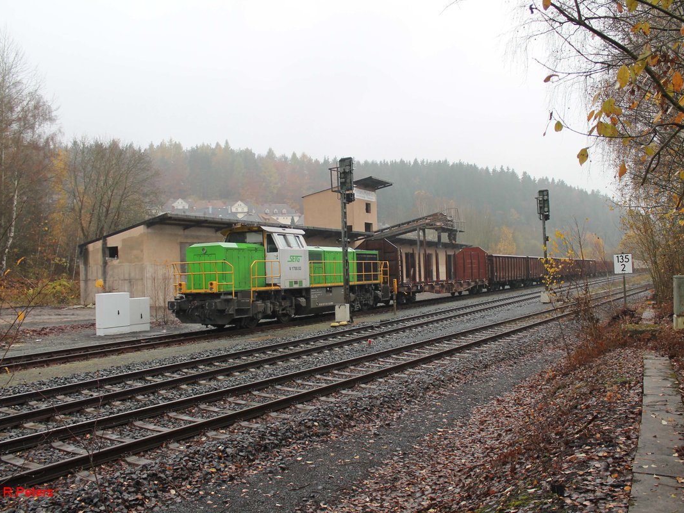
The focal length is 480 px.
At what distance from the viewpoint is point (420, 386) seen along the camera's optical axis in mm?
8666

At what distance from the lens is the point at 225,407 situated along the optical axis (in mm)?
7484

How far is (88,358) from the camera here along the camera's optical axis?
492 inches

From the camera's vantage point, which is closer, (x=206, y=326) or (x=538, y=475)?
(x=538, y=475)

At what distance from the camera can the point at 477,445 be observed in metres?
6.22

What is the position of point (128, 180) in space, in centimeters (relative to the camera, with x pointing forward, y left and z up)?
(4091, 1778, 633)

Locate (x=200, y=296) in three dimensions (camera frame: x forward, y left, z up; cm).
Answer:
(1595, 460, -131)

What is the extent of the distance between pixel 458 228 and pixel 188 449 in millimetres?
35031

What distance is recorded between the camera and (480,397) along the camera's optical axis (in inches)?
329

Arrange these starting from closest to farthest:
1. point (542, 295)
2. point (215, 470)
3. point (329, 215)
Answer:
point (215, 470) < point (542, 295) < point (329, 215)

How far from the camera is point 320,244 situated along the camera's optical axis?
3007 cm

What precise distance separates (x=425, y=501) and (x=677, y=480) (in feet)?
7.17

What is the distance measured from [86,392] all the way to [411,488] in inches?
254

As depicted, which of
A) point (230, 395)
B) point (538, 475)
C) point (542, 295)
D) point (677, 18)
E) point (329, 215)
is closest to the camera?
point (677, 18)

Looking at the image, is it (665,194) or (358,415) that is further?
(665,194)

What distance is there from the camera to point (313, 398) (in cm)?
789

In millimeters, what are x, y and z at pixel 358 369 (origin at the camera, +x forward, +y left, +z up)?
(10017, -349, -2331)

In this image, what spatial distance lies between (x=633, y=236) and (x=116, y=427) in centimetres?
1769

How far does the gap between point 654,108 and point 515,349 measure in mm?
6219

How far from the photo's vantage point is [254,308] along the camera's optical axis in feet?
53.3

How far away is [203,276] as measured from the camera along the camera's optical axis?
52.3 feet

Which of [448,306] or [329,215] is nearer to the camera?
[448,306]

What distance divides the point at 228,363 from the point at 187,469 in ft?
18.7
